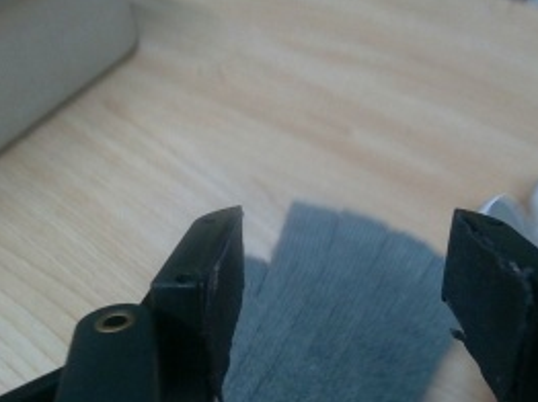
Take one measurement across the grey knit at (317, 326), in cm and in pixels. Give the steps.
Physical span ≈ 7.9 cm
Opposite edges: (251, 293), (430, 382)
Span in pixels = sqrt((430 - 251)^2 + (382 - 293)^2) = 200 px
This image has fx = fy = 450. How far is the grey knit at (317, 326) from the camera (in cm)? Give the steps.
Depth = focal length * physical span / span in pixels = 450 * 7.9 / 200 = 17.8 cm
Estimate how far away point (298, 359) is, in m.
0.173
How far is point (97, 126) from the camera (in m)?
0.263
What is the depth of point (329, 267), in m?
0.197
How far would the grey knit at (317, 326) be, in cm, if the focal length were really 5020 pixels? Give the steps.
Depth = focal length * physical span / span in pixels = 5020 * 7.9 / 200 = 198.3 cm
